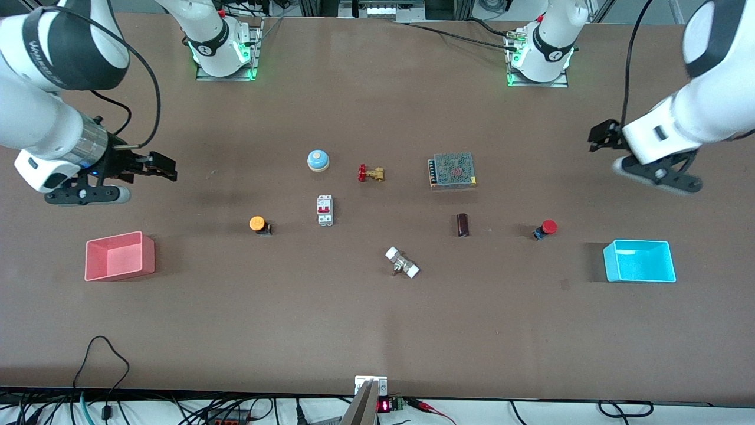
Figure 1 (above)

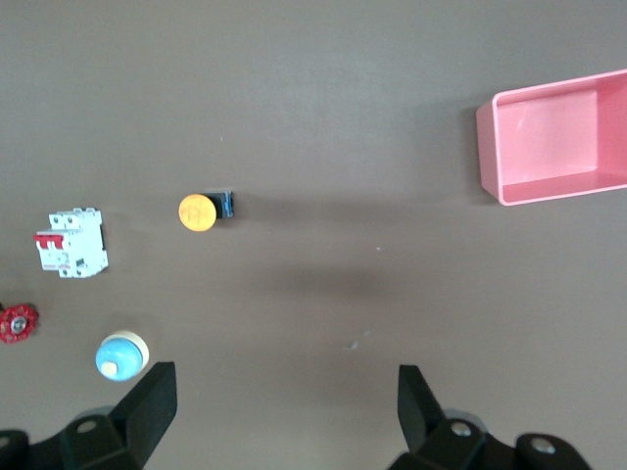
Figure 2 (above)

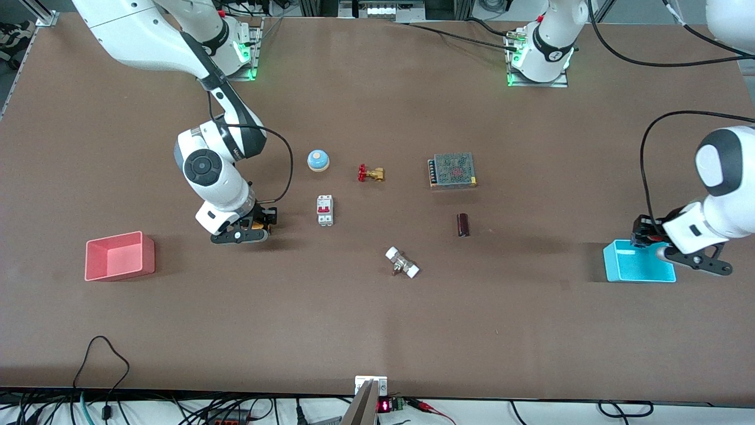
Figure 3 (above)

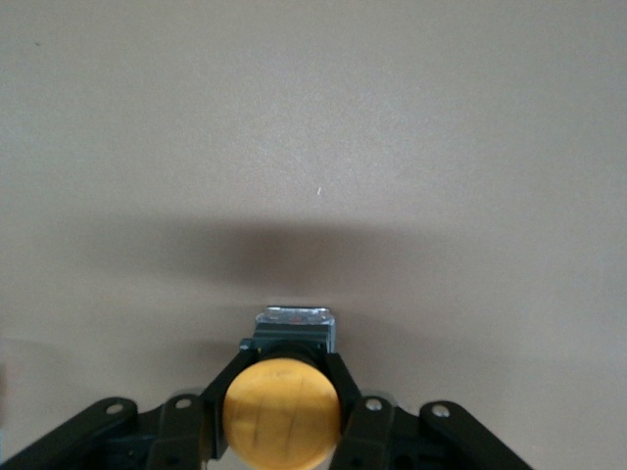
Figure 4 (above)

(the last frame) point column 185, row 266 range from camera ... 19.4 centimetres
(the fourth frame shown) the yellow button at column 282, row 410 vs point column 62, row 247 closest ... The yellow button at column 282, row 410
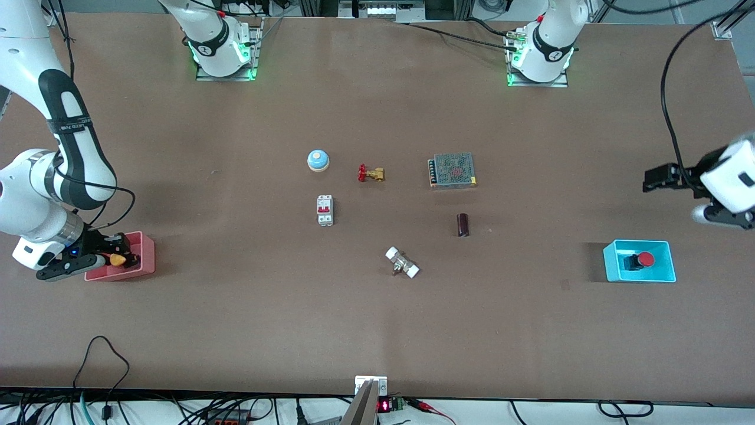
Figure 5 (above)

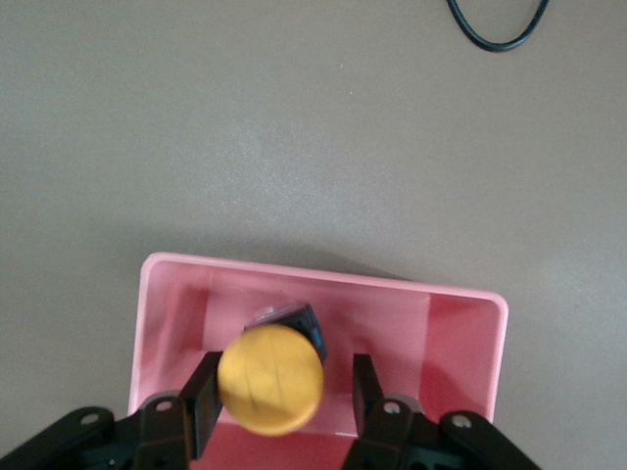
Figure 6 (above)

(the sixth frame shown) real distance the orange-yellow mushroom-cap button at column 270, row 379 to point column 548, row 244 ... 18.0 centimetres
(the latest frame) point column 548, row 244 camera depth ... 21.9 centimetres
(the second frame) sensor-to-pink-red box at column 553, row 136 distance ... 42.3 centimetres
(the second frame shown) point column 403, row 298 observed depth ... 48.1 centimetres
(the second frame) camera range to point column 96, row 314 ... 51.4 centimetres
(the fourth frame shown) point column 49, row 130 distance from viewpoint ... 18.6 centimetres
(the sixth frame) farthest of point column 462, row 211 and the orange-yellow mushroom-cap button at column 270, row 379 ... Point column 462, row 211
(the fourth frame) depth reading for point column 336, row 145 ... 18.9 centimetres
